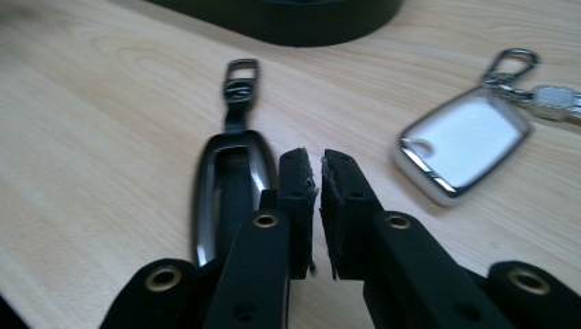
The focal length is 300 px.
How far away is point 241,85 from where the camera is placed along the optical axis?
0.176m

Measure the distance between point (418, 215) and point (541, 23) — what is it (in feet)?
0.592

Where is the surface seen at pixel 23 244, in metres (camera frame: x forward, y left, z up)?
(0.138, 0.124, -0.038)

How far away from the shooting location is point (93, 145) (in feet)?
0.553

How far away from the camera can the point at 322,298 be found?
4.66 inches

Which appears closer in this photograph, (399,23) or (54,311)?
(54,311)

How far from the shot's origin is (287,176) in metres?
0.088

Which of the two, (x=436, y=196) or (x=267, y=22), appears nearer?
(x=436, y=196)

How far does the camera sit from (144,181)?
6.03 inches

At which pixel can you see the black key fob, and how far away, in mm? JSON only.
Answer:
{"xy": [229, 185], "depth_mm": 137}

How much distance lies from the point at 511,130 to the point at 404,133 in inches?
2.06

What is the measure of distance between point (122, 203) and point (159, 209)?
0.020 m

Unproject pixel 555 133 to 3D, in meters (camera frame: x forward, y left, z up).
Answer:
(0.154, -0.139, 0.016)

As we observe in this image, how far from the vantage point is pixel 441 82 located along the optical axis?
17.9cm

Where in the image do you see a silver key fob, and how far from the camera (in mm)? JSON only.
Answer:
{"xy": [463, 140], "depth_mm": 141}

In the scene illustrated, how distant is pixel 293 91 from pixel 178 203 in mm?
93

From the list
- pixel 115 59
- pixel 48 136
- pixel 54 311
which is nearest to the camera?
pixel 54 311

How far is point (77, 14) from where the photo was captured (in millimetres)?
245

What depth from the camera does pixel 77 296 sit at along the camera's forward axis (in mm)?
124
